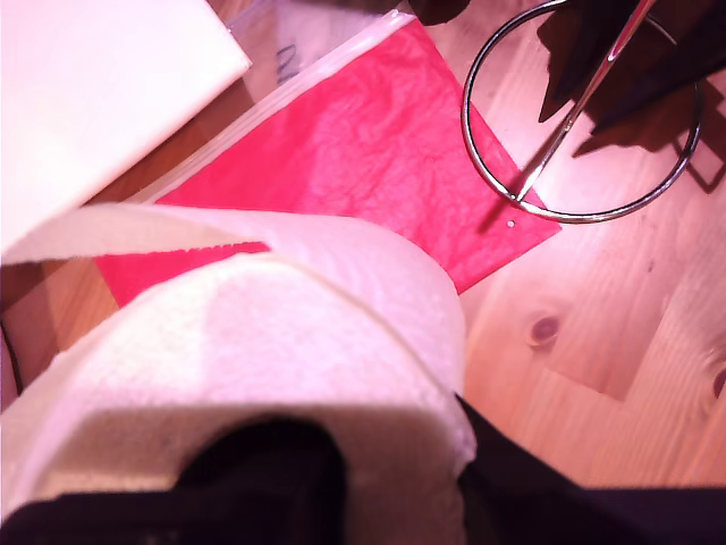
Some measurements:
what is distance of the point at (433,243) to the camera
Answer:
About 309 millimeters.
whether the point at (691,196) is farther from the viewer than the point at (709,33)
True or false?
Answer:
True.
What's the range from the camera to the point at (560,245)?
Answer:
About 302 millimeters.
